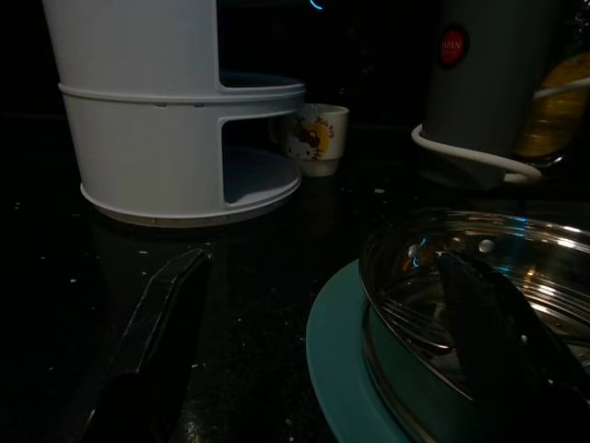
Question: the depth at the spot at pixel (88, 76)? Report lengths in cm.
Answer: 29.7cm

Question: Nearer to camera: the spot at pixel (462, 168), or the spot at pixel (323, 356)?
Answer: the spot at pixel (323, 356)

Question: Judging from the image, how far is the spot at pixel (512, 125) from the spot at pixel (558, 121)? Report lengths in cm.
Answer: 10.8cm

